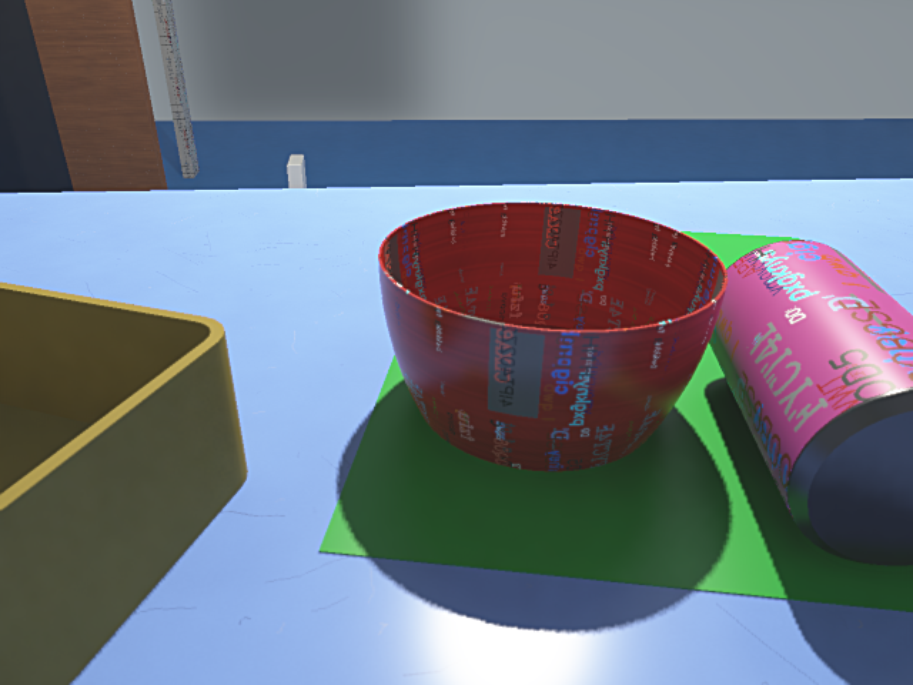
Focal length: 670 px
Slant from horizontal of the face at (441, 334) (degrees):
87 degrees
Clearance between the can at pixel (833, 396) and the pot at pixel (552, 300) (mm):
9 mm
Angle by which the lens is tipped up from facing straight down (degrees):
61 degrees
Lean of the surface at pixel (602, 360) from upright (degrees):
4 degrees
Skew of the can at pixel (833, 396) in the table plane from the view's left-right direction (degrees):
84 degrees
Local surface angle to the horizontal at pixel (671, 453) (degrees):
0 degrees
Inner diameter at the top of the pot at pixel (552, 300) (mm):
129 mm
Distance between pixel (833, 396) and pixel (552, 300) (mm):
155 mm
